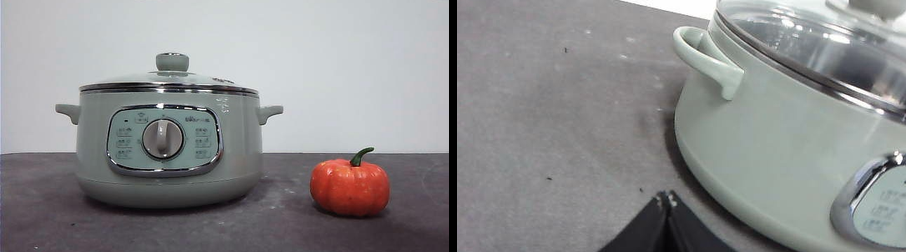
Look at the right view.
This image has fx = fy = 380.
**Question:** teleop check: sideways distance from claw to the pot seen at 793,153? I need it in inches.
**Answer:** 3.2 inches right

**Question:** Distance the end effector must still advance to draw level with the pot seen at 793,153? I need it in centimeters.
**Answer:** approximately 10.8 centimeters

